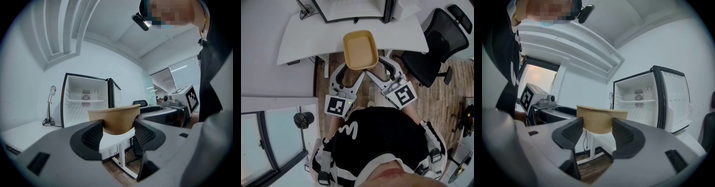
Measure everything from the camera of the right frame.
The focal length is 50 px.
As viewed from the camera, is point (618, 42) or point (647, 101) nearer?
point (647, 101)

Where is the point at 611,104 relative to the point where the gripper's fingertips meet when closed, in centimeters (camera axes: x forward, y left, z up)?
(77.4, -22.0, -15.3)

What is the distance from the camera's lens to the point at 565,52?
2.687ft

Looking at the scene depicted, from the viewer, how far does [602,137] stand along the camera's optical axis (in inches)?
12.03

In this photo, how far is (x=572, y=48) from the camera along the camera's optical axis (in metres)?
0.808

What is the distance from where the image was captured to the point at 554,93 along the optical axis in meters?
0.662

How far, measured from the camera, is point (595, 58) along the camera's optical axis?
1064 millimetres

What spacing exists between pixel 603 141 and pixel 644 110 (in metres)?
0.494

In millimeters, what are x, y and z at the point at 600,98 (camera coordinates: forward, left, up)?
(1109, -26, -135)

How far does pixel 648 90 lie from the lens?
455 millimetres

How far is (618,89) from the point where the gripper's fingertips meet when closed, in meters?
0.551

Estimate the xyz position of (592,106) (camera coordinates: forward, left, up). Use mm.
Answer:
(992, 110, -257)

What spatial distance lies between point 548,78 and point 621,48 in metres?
1.785

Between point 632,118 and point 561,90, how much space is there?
1.026 metres

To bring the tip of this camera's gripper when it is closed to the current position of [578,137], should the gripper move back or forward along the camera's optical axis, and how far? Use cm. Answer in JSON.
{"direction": "back", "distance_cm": 3.0}

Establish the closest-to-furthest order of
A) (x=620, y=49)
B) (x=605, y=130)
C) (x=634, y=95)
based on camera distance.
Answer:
(x=605, y=130) → (x=634, y=95) → (x=620, y=49)

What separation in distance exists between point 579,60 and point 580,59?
0.101 ft

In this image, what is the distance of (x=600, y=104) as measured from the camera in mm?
1091

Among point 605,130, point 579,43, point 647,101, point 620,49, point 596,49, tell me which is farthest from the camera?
point 620,49

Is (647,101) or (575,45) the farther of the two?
(575,45)

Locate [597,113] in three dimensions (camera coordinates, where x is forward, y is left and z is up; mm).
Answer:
(91, 2, -36)

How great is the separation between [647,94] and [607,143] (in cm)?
57.2

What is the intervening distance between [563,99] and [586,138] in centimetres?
69.1

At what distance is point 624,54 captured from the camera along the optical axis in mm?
1012

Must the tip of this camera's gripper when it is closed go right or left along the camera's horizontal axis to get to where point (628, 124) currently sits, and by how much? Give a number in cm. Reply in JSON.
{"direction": "right", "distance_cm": 4.6}

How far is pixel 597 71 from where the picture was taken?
3.954ft

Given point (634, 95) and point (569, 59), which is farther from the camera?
point (569, 59)
